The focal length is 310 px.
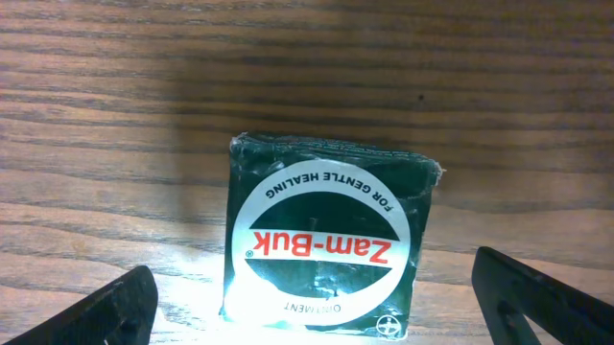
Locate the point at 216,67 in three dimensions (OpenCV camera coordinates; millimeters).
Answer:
(-31, -36, 109)

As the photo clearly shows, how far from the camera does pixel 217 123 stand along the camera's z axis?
4.41 inches

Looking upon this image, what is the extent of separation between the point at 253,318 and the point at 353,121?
0.247 ft

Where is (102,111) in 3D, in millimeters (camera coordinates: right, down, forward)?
(-72, -21, 110)

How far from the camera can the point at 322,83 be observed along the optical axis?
0.362ft

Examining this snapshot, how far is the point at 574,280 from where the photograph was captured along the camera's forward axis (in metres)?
0.126

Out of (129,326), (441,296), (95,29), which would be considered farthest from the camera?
(441,296)

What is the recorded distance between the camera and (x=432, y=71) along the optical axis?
0.110 metres

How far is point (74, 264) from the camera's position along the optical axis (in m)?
0.120

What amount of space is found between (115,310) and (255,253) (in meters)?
0.038

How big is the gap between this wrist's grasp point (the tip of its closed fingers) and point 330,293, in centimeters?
1.0

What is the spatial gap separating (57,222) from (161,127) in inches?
2.19

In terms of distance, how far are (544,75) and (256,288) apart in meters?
0.125

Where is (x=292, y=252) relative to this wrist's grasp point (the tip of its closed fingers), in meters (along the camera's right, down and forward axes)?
(-0.004, -0.010, 0.001)

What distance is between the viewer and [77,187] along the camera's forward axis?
4.52 inches

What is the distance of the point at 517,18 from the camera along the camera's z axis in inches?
4.25

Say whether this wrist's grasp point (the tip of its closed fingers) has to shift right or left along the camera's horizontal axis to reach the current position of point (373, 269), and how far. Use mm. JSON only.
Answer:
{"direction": "right", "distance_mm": 22}

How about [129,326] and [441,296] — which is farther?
[441,296]

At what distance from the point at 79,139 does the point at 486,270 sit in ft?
0.463

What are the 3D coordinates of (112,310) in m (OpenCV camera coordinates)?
(-0.047, 0.034, 0.075)

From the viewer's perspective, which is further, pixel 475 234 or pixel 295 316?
pixel 475 234

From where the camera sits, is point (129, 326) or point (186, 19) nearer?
point (129, 326)

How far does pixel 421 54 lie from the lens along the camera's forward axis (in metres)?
0.109

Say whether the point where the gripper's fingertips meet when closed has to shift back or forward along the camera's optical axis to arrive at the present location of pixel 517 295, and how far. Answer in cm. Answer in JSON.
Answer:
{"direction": "back", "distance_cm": 2.0}

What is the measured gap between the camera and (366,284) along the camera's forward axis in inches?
3.86

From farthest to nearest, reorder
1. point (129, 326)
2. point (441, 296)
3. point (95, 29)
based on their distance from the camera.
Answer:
point (441, 296) > point (95, 29) > point (129, 326)

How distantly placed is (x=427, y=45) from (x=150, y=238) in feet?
0.409
